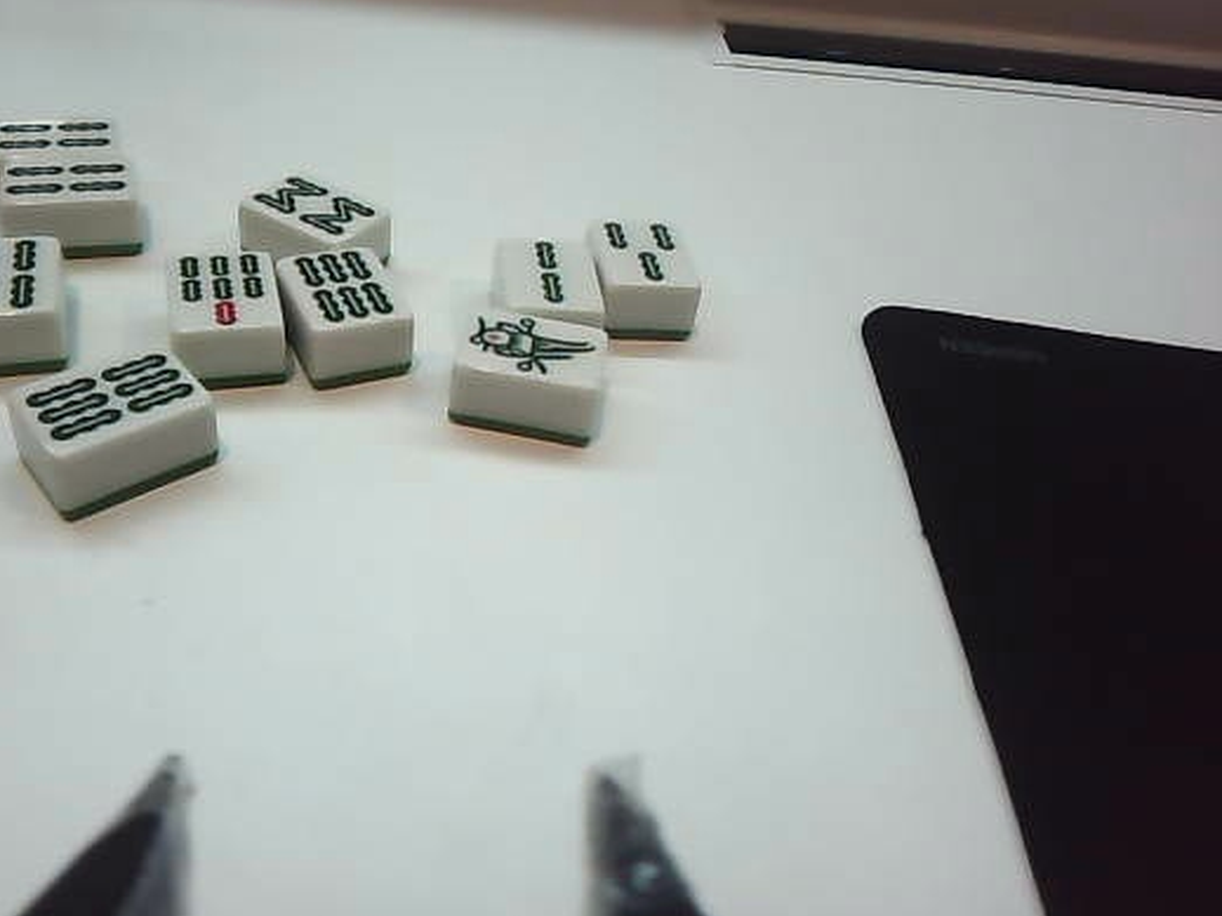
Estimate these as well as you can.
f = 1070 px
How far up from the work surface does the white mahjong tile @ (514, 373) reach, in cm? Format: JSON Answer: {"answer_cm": 2.2}
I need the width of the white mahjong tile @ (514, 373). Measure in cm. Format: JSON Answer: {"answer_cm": 4.3}
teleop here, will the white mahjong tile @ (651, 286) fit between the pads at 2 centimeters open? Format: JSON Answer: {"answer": false}
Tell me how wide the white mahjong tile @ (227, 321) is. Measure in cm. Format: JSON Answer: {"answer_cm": 3.2}
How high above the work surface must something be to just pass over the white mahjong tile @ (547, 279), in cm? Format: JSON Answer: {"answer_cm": 2.2}
